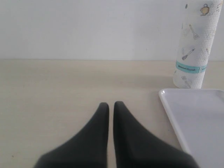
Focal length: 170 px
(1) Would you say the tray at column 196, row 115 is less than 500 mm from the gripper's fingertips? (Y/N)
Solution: Y
